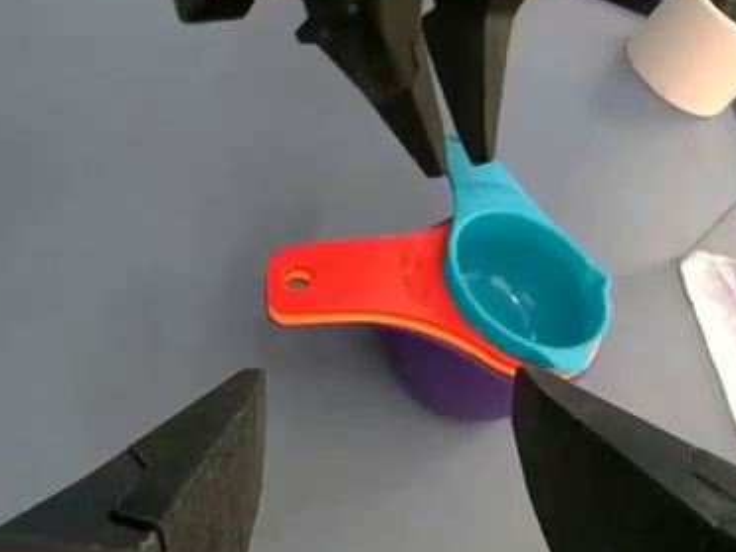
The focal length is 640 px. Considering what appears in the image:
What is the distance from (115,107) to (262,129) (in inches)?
2.98

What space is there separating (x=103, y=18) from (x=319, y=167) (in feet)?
0.48

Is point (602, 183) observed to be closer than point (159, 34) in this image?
No

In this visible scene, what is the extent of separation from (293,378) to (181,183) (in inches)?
4.45

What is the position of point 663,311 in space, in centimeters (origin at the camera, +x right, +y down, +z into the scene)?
(17.8, 2.2, 39.0)

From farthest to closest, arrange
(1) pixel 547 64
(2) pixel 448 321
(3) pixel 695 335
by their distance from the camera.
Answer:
(1) pixel 547 64 → (3) pixel 695 335 → (2) pixel 448 321

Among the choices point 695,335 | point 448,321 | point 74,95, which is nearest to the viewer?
point 448,321

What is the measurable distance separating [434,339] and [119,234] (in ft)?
0.49

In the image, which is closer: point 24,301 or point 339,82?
point 24,301

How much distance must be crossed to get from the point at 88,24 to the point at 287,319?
0.732 ft

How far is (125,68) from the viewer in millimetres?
341

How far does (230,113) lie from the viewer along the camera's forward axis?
0.35m

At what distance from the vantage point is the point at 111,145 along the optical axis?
1.016 ft

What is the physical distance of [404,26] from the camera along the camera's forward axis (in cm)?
24.3

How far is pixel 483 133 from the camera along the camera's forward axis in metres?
0.27

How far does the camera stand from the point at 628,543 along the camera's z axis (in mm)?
74

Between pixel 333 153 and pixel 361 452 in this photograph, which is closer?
pixel 361 452

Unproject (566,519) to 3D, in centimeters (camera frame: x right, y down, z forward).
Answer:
(2.7, 3.4, 8.8)

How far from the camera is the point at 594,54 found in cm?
53.6

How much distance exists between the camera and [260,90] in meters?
0.37

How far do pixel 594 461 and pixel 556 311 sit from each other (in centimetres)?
19.8

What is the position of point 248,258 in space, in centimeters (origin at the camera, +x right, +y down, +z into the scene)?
(-5.7, -0.8, 30.2)

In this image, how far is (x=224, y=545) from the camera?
0.08 metres
